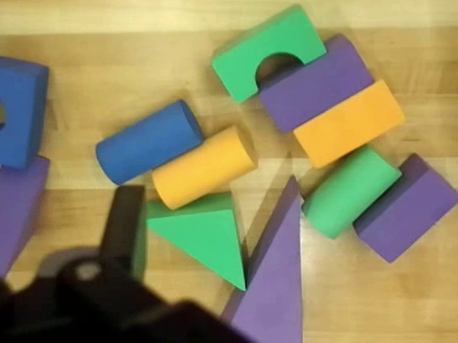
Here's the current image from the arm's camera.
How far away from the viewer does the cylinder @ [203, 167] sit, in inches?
18.1

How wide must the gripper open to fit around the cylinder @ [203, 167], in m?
0.035

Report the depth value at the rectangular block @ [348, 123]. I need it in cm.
44.6

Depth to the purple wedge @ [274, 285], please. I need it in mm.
500

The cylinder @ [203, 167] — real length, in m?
0.079

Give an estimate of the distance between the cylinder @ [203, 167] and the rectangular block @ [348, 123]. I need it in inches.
4.4

